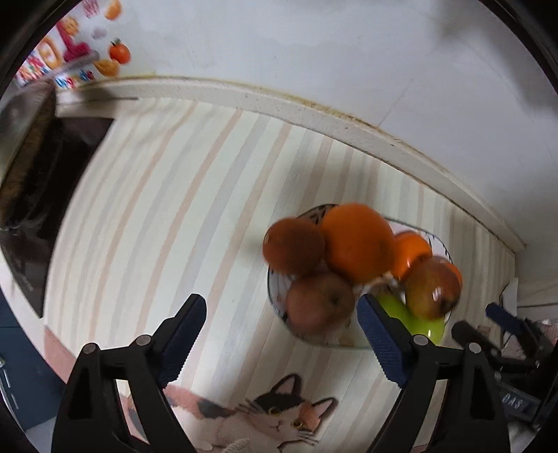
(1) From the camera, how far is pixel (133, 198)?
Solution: 23.8 cm or so.
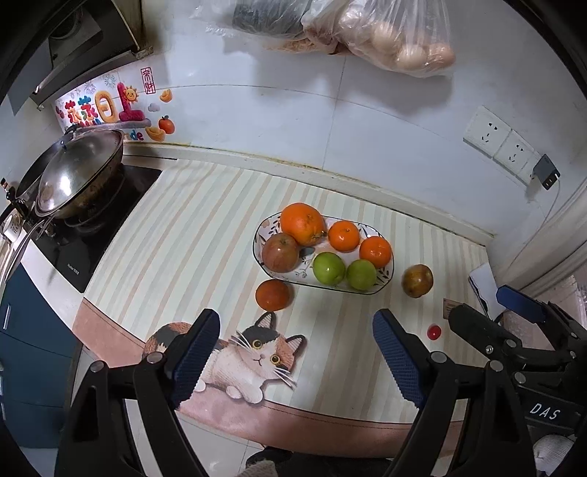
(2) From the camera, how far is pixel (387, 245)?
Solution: 39.8 cm or so.
